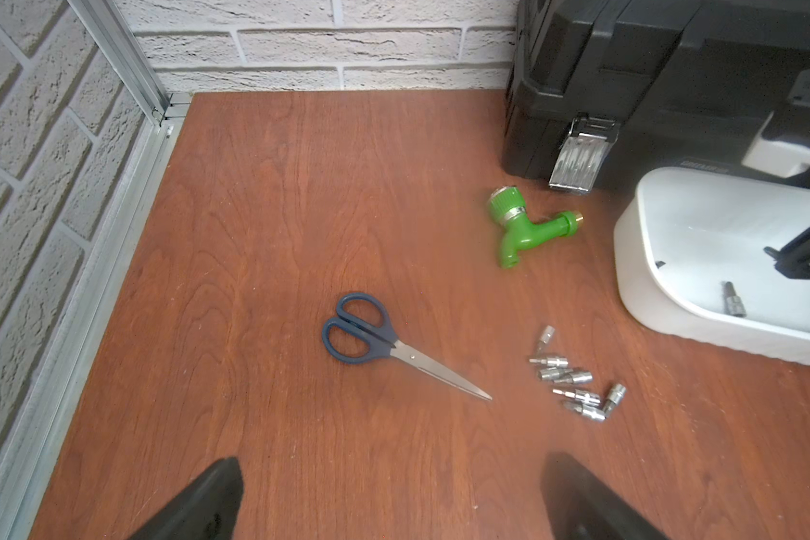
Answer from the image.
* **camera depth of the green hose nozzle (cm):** 34.8
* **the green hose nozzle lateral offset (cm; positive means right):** +14.0
